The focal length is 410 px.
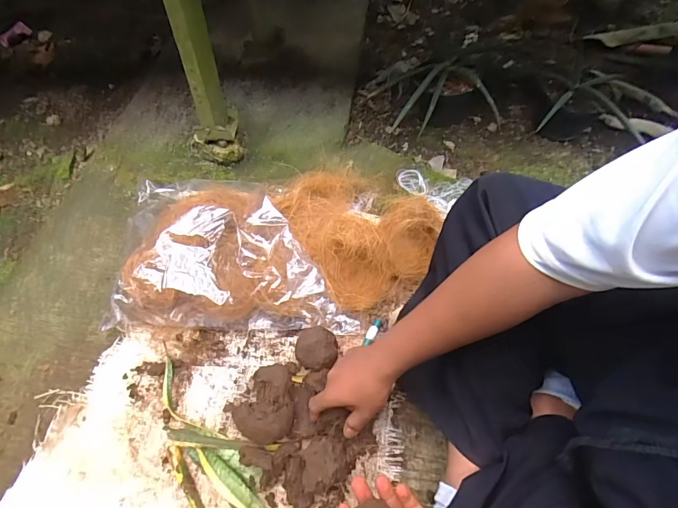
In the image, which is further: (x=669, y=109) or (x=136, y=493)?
(x=669, y=109)

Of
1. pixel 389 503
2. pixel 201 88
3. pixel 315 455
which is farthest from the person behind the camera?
pixel 201 88

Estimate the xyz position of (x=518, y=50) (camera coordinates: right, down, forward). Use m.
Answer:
(0.536, -0.615, 1.232)

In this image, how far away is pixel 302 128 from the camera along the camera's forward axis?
3.249 feet

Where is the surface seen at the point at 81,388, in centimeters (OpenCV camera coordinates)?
(-42.6, 22.1, 65.4)

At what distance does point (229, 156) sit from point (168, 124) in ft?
0.79

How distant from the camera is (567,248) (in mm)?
329

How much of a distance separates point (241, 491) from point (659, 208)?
56.9 cm

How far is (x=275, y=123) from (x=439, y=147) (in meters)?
0.41

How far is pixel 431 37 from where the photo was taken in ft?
4.19

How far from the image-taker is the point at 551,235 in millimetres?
340

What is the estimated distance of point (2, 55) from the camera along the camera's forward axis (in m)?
1.20

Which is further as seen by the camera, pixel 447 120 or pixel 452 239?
pixel 447 120

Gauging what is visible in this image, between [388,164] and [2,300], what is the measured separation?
0.84 meters

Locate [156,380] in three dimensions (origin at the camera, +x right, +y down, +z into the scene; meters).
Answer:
(-0.302, 0.209, 0.660)

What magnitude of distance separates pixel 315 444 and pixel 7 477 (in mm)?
474

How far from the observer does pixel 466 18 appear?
4.428ft

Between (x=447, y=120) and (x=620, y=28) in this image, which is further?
(x=620, y=28)

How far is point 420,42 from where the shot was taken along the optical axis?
1258 millimetres

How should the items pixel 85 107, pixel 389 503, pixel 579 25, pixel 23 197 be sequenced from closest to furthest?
pixel 389 503 < pixel 23 197 < pixel 85 107 < pixel 579 25

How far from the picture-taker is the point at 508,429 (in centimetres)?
50.4

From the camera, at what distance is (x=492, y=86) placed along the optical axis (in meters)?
1.11

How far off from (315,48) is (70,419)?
3.837ft
